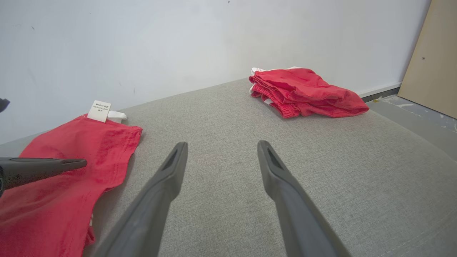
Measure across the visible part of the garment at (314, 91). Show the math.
True size ~ 18.3 cm
Edge pixels: (249, 93), (352, 91)
Apparent size = sqrt((352 - 249)**2 + (93 - 91)**2) = 103 px
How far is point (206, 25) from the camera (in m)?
0.559
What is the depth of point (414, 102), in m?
0.816
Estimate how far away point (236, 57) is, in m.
0.632
